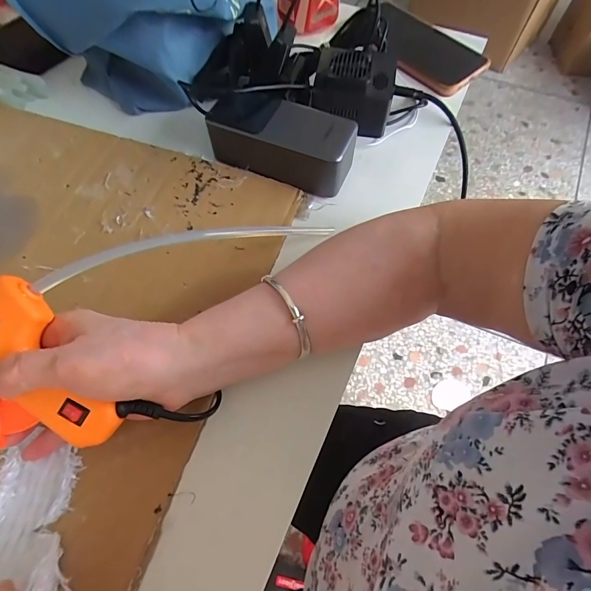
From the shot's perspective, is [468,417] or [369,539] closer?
[468,417]

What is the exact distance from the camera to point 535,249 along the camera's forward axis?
0.695 ft

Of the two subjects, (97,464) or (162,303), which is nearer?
(97,464)

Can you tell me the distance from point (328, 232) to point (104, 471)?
0.808ft

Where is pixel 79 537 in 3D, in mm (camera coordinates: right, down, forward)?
(-134, 150, 232)

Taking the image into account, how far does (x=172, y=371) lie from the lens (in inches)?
8.61

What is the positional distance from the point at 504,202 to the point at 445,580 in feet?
0.743

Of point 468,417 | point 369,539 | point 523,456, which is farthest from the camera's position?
point 369,539

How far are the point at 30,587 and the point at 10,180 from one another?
1.112 ft

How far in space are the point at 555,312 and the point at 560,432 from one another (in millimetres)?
67

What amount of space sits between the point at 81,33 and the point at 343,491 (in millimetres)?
469

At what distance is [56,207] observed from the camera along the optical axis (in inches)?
13.73

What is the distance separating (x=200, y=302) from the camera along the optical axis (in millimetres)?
315

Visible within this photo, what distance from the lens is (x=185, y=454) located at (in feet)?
0.846

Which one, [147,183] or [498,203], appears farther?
[147,183]

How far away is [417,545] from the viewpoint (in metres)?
0.206

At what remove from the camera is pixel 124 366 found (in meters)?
0.207

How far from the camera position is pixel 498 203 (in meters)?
0.256

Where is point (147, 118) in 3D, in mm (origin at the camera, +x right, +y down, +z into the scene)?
(-157, -188, 398)

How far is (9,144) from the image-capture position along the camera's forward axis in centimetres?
38.4

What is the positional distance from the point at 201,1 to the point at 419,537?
1.379 feet

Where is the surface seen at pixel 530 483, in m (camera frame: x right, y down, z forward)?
(0.108, 0.087, 0.173)

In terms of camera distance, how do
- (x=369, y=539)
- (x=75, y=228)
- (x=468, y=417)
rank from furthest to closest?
1. (x=75, y=228)
2. (x=369, y=539)
3. (x=468, y=417)
